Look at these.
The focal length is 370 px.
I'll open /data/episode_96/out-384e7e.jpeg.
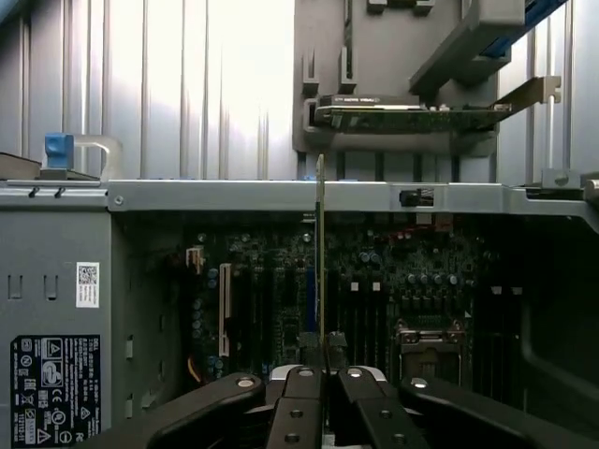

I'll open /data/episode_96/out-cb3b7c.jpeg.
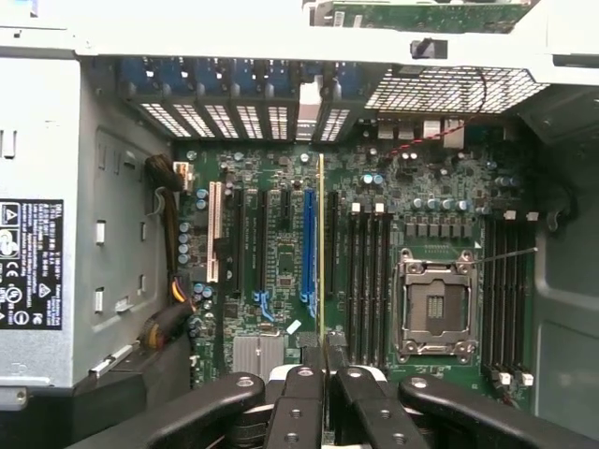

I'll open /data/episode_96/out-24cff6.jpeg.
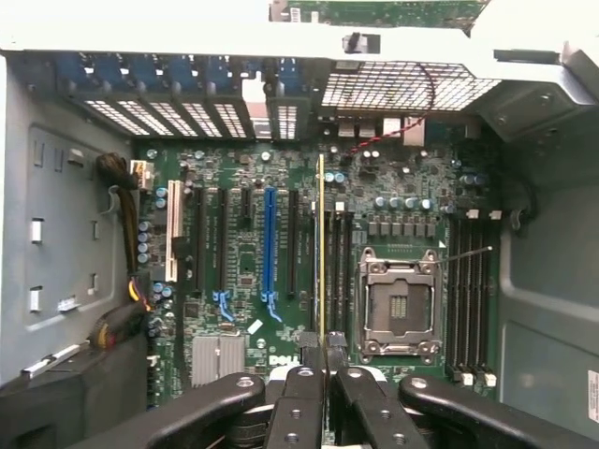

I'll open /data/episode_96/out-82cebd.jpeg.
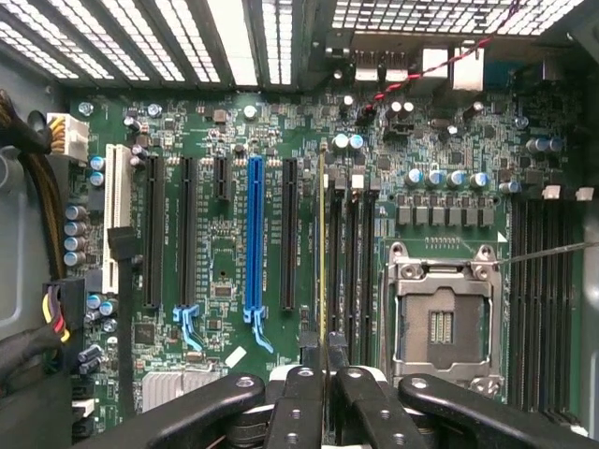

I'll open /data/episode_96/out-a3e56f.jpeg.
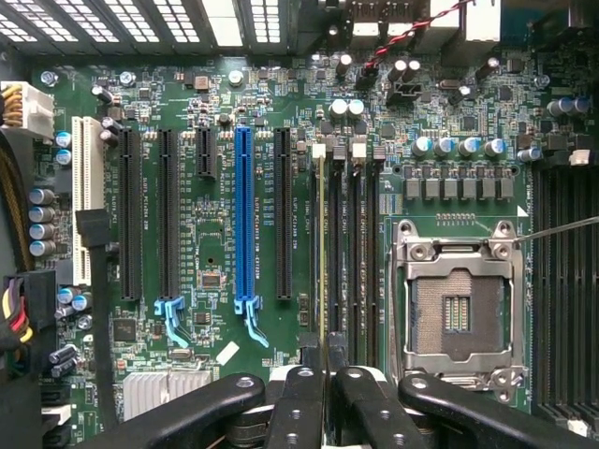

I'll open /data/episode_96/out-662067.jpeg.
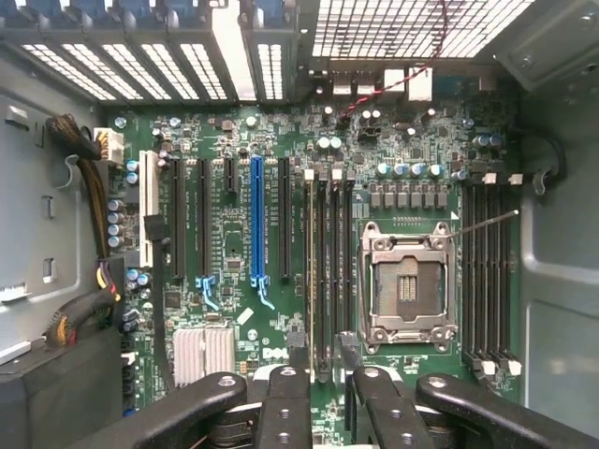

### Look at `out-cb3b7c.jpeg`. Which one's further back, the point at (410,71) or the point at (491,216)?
The point at (491,216).

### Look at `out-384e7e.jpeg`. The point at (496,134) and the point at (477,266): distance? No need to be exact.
Roughly 13 centimetres.

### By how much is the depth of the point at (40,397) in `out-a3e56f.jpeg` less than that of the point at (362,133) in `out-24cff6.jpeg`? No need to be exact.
14 centimetres.

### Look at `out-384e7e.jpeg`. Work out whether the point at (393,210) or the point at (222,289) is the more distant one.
The point at (222,289).

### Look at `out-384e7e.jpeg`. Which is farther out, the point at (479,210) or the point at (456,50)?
The point at (456,50).

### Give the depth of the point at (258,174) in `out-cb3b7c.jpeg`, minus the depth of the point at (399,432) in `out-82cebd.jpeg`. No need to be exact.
25 centimetres.

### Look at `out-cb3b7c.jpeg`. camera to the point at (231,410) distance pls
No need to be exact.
Roughly 9 centimetres.

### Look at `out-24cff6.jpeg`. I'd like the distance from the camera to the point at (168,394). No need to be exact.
Roughly 32 centimetres.

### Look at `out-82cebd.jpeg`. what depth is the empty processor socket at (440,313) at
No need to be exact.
Roughly 23 centimetres.

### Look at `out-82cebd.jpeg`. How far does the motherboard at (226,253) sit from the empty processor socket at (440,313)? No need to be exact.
Roughly 14 centimetres.

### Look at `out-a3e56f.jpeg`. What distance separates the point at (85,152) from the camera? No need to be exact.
Roughly 18 centimetres.

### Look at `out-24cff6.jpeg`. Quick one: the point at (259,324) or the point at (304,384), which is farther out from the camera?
The point at (259,324).

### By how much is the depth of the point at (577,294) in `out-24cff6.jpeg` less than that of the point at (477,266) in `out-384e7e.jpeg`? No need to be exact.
11 centimetres.

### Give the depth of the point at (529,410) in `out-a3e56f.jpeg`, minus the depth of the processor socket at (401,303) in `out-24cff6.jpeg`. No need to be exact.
-12 centimetres.

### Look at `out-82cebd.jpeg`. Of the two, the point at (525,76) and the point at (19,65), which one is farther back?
The point at (525,76).

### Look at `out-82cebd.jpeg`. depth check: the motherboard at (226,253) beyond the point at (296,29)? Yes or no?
Yes.

